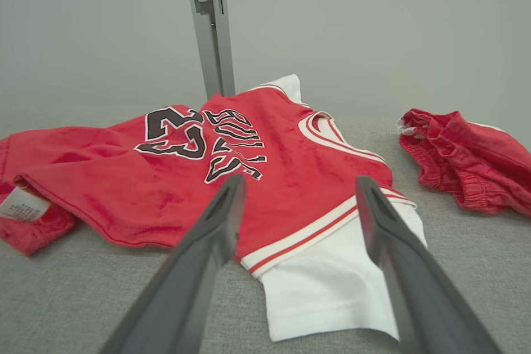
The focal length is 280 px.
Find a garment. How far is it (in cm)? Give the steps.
Pixel: (480, 166)
Opposite edges: (480, 211), (511, 136)
Size in the image = sqrt((511 - 480)**2 + (211 - 136)**2) = 81 px
Physical size ~ 7.2 cm
Distance from the camera = focal length * physical size / size in the image = 280 * 7.2 / 81 = 24.9 cm
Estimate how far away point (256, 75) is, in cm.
69.4
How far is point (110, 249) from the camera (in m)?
0.210
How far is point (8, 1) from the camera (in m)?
0.609
